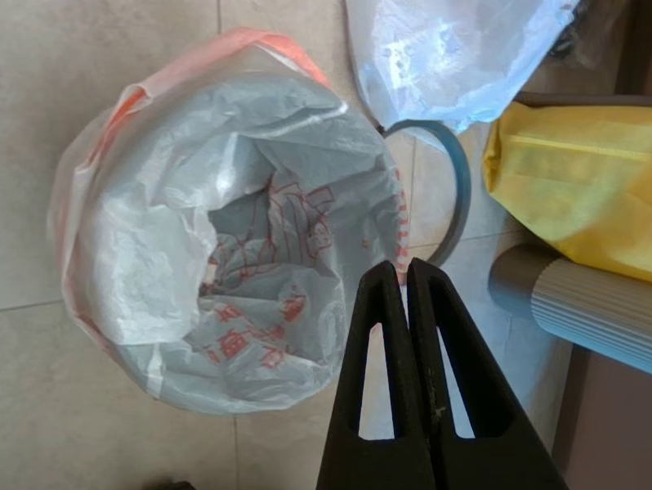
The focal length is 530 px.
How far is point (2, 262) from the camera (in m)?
0.520
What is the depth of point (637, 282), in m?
0.772
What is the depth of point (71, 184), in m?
0.312
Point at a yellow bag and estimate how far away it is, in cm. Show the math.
Location: (622, 178)
Endpoints: (602, 268), (632, 107)
Size in pixels = sqrt((632 - 602)**2 + (268 - 107)**2) = 164 px
Physical size ~ 22.8 cm
Depth = focal length * physical size / size in pixels = 530 * 22.8 / 164 = 73.7 cm
